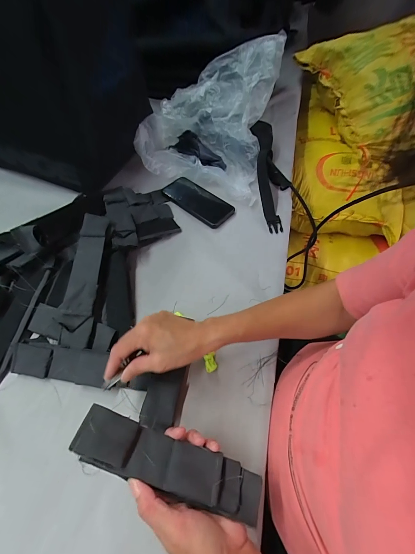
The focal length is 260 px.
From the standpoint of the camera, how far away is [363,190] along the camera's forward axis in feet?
2.684

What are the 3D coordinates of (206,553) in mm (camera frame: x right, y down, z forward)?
(-1, 237, 227)

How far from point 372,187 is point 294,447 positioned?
0.813 meters

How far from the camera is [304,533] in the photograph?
0.281m

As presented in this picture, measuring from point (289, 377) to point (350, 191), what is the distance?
0.692m

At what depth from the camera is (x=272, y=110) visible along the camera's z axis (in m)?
0.754

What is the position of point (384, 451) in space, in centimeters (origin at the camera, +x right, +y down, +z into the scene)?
(13.2, 13.0, 19.7)

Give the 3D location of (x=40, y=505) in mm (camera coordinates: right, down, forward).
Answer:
(-203, 277, 321)

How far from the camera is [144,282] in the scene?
1.555 feet

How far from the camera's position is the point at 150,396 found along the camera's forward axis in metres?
0.378

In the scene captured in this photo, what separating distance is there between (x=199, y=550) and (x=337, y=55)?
1104 mm

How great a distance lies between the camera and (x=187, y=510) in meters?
0.244

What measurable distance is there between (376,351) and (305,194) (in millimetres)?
713

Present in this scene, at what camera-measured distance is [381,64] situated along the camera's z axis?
27.91 inches

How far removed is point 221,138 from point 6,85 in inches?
15.72

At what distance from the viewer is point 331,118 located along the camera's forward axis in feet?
2.977

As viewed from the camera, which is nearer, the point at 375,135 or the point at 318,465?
the point at 318,465

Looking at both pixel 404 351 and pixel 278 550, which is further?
pixel 278 550

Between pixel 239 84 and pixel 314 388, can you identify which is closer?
pixel 314 388

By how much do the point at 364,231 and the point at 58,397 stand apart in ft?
3.185

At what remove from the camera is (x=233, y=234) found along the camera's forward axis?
0.554m

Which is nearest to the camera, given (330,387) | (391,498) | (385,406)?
(391,498)

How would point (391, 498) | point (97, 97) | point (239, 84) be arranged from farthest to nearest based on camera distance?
point (239, 84), point (97, 97), point (391, 498)
